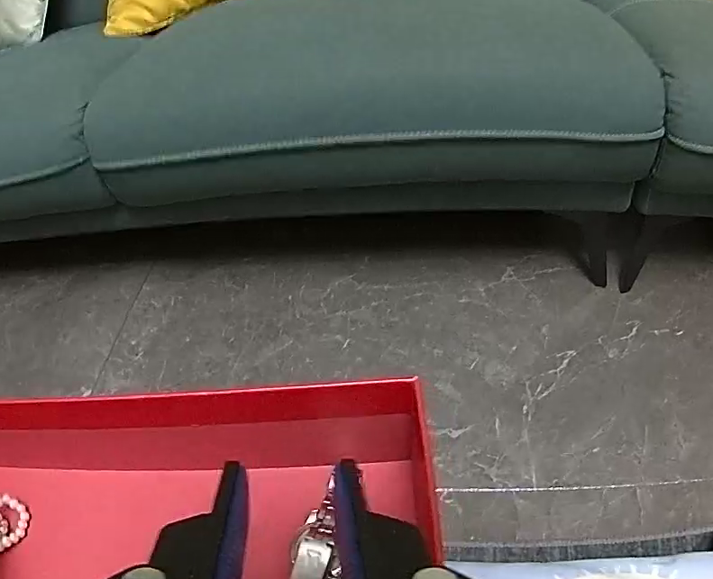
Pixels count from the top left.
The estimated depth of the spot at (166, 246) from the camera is 38.6 in.
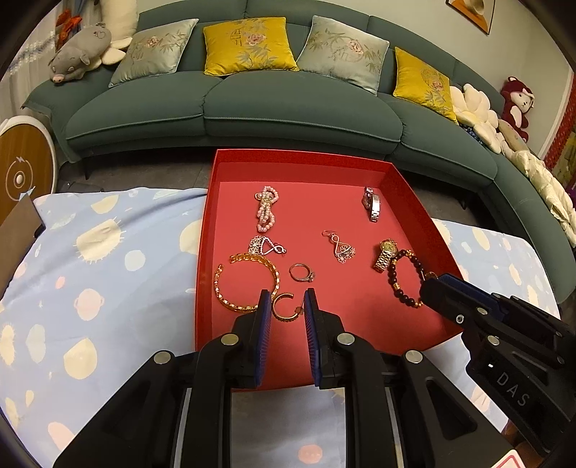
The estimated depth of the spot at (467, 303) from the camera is 3.7 in.
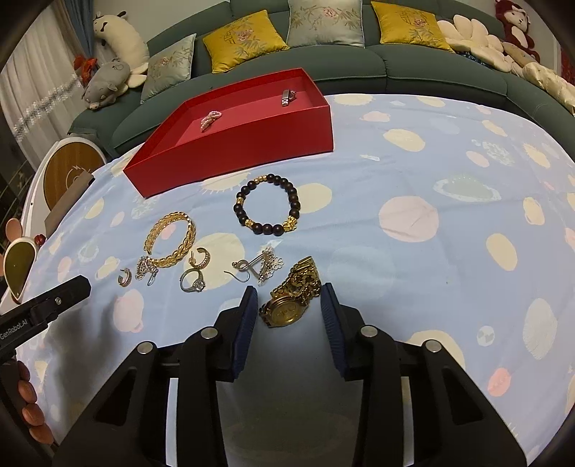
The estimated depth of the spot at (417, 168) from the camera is 6.8 in.
